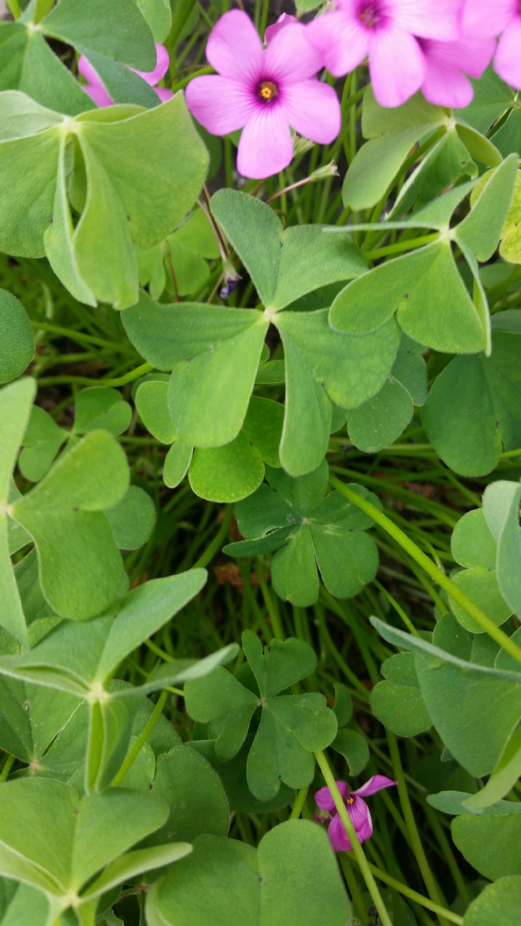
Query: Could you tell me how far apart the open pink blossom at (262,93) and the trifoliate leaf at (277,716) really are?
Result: 10.3 cm
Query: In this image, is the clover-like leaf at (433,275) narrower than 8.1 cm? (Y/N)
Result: Y
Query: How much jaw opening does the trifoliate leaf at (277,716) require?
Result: 2.8 cm
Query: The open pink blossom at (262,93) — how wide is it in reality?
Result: 2.3 cm
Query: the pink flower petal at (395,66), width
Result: 0.7 cm
